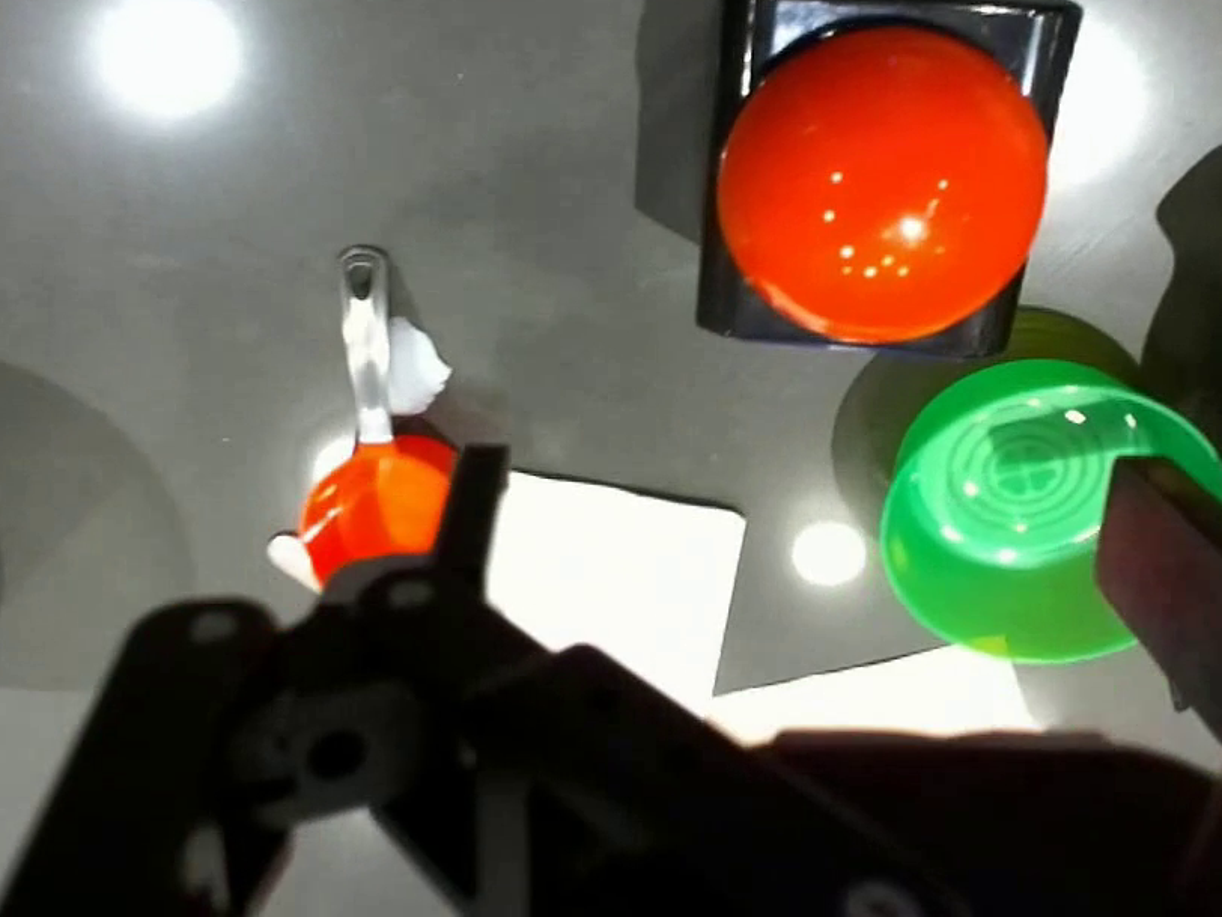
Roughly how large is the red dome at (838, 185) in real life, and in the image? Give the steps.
Physical size ~ 8.6 cm
Endpoints: (717, 185), (1045, 185)
Apparent size = 1045 - 717 = 328 px
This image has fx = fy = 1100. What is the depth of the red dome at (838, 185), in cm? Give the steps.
Depth = focal length * physical size / apparent size = 1100 * 8.6 / 328 = 28.8 cm
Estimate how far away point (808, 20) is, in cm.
29.5
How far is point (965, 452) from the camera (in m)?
0.428
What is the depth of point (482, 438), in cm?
45.6
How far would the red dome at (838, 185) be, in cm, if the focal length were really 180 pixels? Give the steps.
Depth = focal length * physical size / apparent size = 180 * 8.6 / 328 = 4.7 cm
